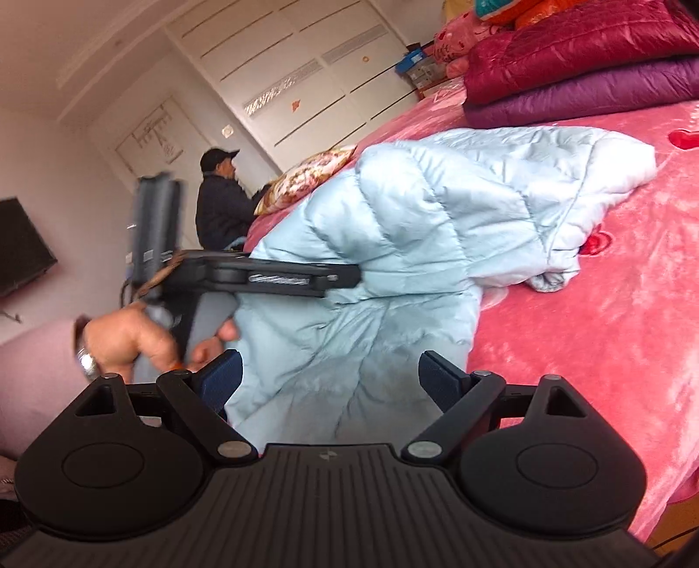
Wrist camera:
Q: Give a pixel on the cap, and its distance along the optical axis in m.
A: [216, 159], 1.73 m
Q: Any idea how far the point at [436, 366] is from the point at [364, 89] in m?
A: About 2.88 m.
